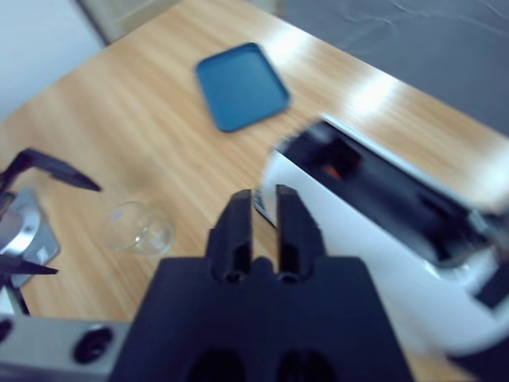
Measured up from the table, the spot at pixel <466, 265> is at 0.228m.
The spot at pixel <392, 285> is 0.203m above the table.
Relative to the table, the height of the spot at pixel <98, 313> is 0.000m.
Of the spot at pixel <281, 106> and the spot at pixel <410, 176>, the spot at pixel <410, 176> is higher.
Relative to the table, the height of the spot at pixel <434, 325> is 0.199m.
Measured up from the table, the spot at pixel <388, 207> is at 0.227m.
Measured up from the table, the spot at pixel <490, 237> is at 0.230m.
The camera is 0.383m above the table.
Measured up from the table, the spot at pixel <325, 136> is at 0.224m.
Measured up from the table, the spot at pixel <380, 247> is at 0.216m.
